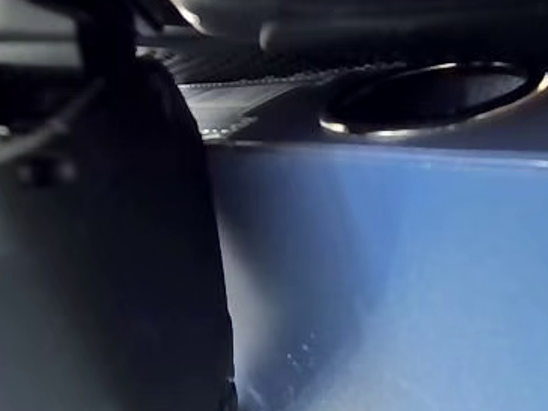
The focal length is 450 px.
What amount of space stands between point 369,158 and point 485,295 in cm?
2.0

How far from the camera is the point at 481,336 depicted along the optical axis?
49 millimetres

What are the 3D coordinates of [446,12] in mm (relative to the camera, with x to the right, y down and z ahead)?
(18, -21, 46)

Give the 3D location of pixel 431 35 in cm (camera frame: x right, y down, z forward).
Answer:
(1.8, -2.0, 5.0)

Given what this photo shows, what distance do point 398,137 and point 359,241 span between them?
0.013 m

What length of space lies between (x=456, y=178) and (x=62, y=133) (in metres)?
0.037

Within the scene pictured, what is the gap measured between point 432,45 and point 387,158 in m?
0.016

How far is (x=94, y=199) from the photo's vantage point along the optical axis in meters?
0.045

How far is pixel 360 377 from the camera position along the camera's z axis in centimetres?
6.1

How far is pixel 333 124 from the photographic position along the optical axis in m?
0.058

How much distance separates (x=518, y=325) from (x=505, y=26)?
0.034 metres

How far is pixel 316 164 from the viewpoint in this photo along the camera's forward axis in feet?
0.179

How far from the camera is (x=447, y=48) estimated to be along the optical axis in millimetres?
54

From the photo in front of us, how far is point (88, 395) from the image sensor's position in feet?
0.172

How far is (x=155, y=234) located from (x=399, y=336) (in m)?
0.031

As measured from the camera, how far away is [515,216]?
43mm

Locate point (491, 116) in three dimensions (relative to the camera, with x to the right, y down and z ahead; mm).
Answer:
(26, -11, 52)

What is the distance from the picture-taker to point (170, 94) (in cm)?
5.3
